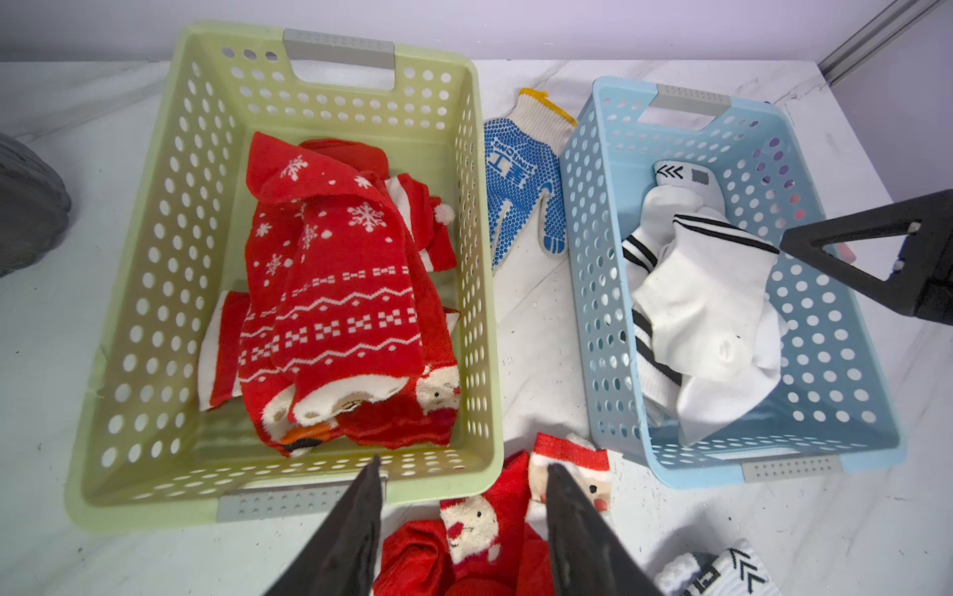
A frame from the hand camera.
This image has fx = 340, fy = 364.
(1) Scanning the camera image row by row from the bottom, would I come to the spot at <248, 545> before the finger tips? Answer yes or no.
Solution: yes
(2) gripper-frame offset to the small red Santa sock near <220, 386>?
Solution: 0.163 m left, 0.062 m down, 0.108 m forward
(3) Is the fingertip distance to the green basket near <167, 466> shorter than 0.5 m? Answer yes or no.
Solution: yes
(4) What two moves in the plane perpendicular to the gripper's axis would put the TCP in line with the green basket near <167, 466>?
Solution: 0.185 m left, 0.093 m down
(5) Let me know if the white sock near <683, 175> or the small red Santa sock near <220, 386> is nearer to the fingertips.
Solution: the small red Santa sock
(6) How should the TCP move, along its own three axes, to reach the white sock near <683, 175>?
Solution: 0.232 m right, 0.032 m up, 0.314 m forward
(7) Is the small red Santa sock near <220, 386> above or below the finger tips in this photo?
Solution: above
